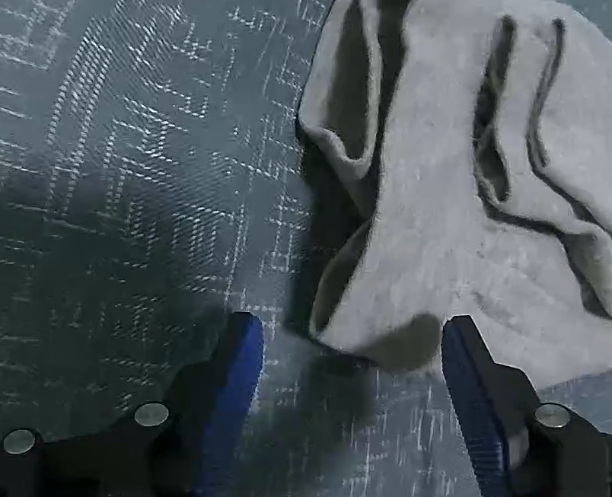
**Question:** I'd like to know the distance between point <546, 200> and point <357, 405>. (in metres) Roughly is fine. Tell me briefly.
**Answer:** Looks like 0.11 meters.

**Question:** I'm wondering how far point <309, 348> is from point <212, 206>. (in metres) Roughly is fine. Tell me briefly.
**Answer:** ~0.05 meters

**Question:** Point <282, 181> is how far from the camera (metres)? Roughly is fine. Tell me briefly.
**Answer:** That's 0.14 meters.

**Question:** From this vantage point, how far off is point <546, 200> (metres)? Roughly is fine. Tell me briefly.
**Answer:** It's about 0.16 meters away.

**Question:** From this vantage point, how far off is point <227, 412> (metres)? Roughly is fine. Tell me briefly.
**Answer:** Maybe 0.09 meters.

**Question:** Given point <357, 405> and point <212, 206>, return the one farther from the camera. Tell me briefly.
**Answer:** It's point <357, 405>.

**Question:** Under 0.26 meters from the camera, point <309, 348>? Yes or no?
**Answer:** Yes

